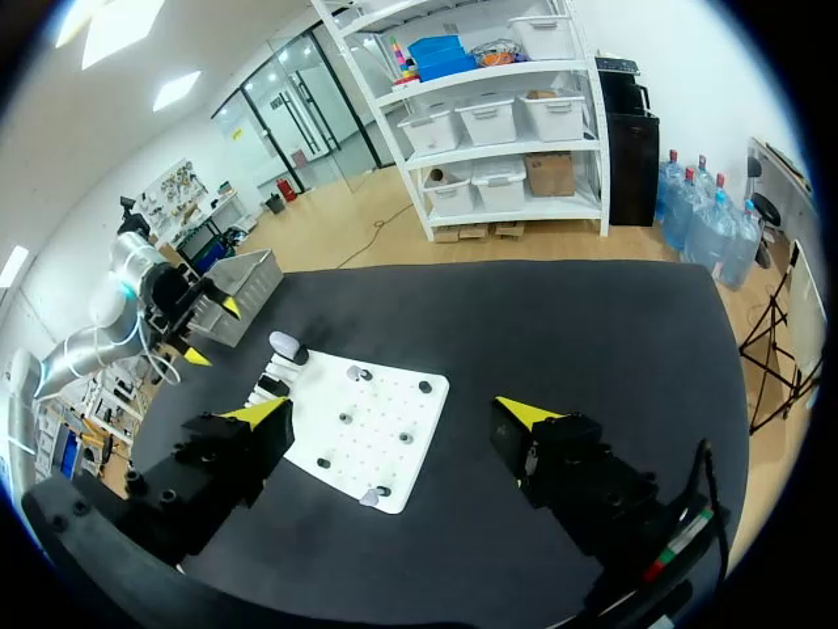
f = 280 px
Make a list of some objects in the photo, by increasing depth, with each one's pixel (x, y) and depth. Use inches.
- white pegboard: [360, 427], 11.4 in
- gray plastic basket: [252, 278], 21.2 in
- white plastic bin: [557, 118], 35.9 in
- white plastic bin: [487, 118], 43.1 in
- white storage shelf: [527, 143], 43.5 in
- white plastic bin: [432, 130], 50.1 in
- white storage shelf: [582, 205], 50.8 in
- brown cardboard box: [549, 174], 51.8 in
- white plastic bin: [499, 181], 53.0 in
- white plastic bin: [455, 197], 60.6 in

